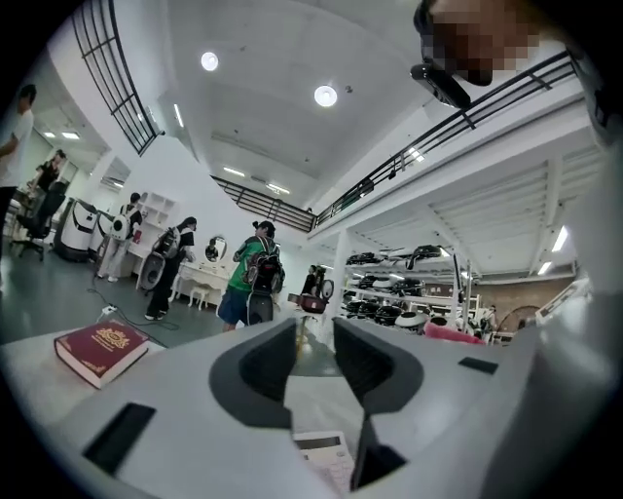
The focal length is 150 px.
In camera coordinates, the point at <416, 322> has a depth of 4.3 ft.
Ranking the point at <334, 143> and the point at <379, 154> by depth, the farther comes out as the point at <334, 143>.
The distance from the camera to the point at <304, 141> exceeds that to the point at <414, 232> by 5.7 ft.
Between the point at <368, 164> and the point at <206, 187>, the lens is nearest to the point at <206, 187>.
